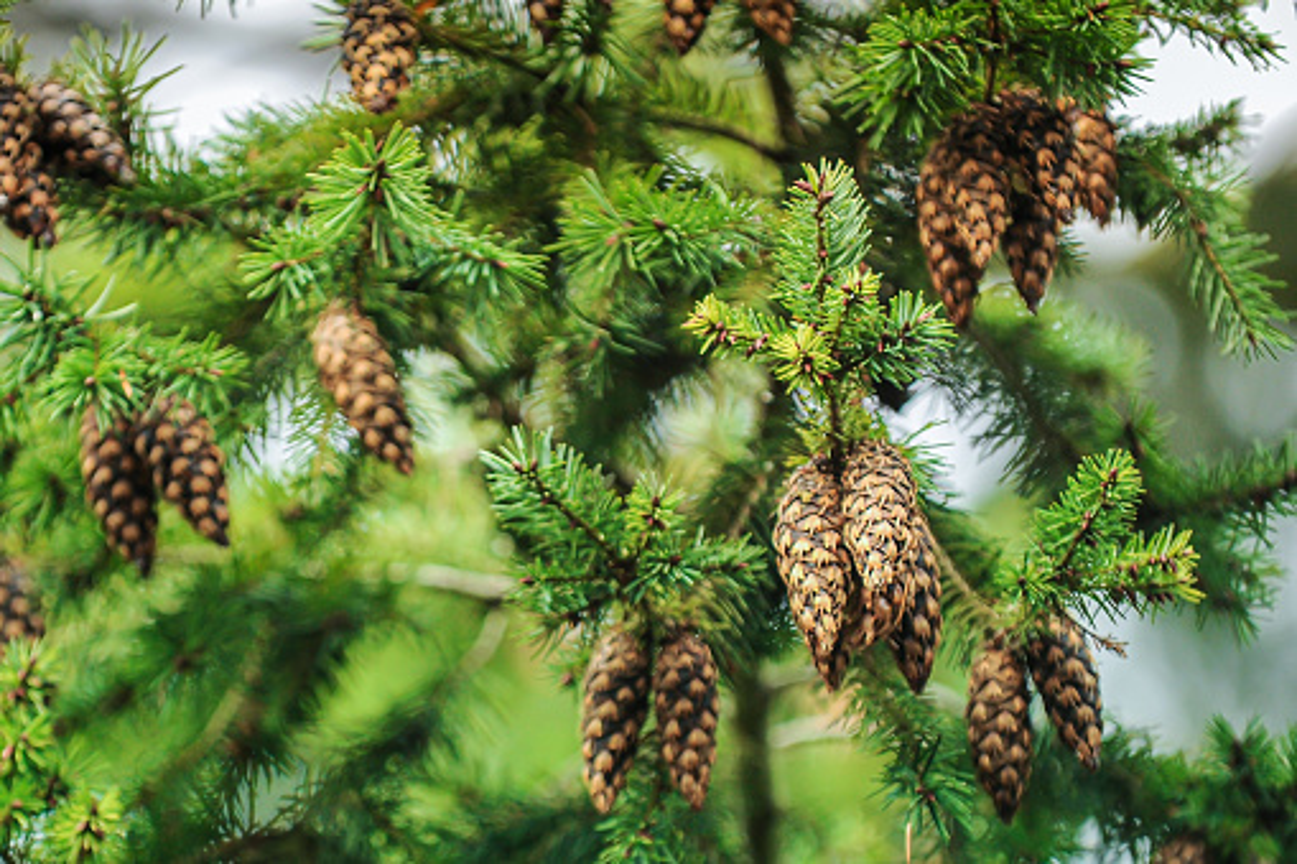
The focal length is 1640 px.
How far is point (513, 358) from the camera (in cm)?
63.9
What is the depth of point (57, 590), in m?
0.604
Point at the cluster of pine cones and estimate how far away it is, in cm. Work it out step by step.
Pixel: (859, 561)
Edges: (847, 457), (916, 691)
Size in pixels = sqrt((916 - 847)**2 + (691 - 457)**2) = 244 px
True size ~ 6.4 cm
Depth = focal length * true size / size in pixels = 1640 * 6.4 / 244 = 43.0 cm
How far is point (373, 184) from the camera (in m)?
0.457
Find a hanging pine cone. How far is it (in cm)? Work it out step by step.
Pixel: (964, 207)
Edges: (951, 319), (977, 105)
Size in pixels = sqrt((977 - 951)**2 + (319 - 105)**2) = 216 px
True size ~ 6.4 cm
Depth = focal length * true size / size in pixels = 1640 * 6.4 / 216 = 48.6 cm
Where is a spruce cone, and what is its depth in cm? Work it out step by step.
Pixel: (814, 561)
Edges: (806, 465), (831, 689)
Size in pixels = sqrt((831 - 806)**2 + (689 - 465)**2) = 225 px
True size ~ 5.9 cm
Depth = focal length * true size / size in pixels = 1640 * 5.9 / 225 = 43.0 cm
